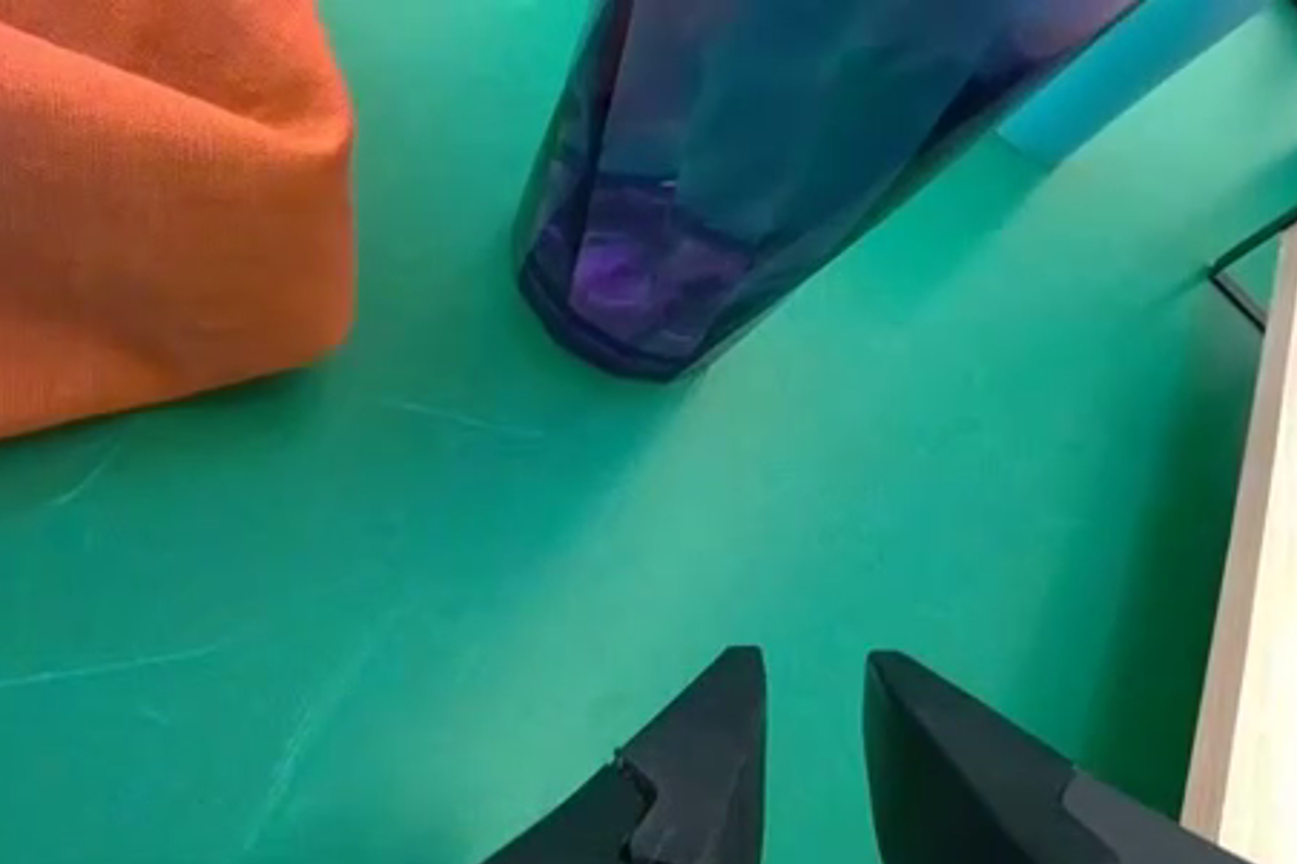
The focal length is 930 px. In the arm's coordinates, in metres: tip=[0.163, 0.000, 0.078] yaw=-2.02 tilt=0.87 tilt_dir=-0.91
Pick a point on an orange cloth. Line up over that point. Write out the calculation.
Orange cloth: pixel (41, 213)
Going straight down, the gripper lands at: (586, 779)
Error right in the picture ≈ -0.101 m
Error up in the picture ≈ 0.071 m
Picture right, in the arm's axes = (cos(yaw), sin(yaw)) = (cos(-2.02), sin(-2.02)) = (-0.434, -0.901)
Picture up, in the arm's axes = (-sin(yaw), cos(yaw)) = (0.901, -0.434)
Move = error right × picture right + error up × picture up = -0.101 × (-0.434, -0.901) + 0.071 × (0.901, -0.434) = (0.108, 0.060) m
Target = tip + move = (0.163, 0.000) + (0.108, 0.060) = (0.271, 0.060) m
Distance to move = √(0.108² + 0.060²) = 0.124 m
Already lined up (within 0.02 m)? 0.124 ≥ 0.02, so no
